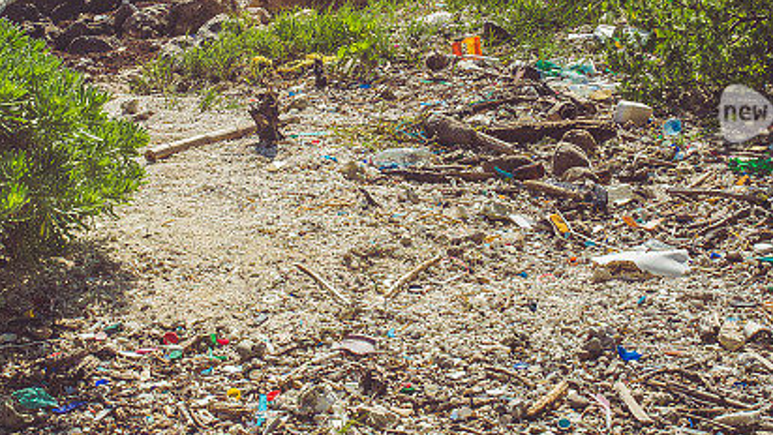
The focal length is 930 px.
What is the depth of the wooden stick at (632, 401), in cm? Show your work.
Edge pixels: (614, 381), (647, 424)
Real span: about 19.0 cm
Span in the image = sqrt((647 - 614)^2 + (424 - 381)^2) = 54 px
Depth = focal length * real span / span in the image = 930 * 19.0 / 54 = 327.2 cm
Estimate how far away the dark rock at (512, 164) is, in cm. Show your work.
Edge pixels: (484, 161), (544, 169)
Real span: about 34.7 cm
Span in the image = sqrt((544 - 484)^2 + (169 - 161)^2) = 61 px
Depth = focal length * real span / span in the image = 930 * 34.7 / 61 = 529.0 cm
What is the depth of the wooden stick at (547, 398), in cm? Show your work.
Edge pixels: (527, 417), (569, 384)
Real span: about 19.4 cm
Span in the image = sqrt((569 - 527)^2 + (417 - 384)^2) = 53 px
Depth = focal length * real span / span in the image = 930 * 19.4 / 53 = 340.4 cm
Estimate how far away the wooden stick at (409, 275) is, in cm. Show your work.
Edge pixels: (383, 298), (440, 254)
Real span: about 32.5 cm
Span in the image = sqrt((440 - 383)^2 + (298 - 254)^2) = 72 px
Depth = focal length * real span / span in the image = 930 * 32.5 / 72 = 419.8 cm
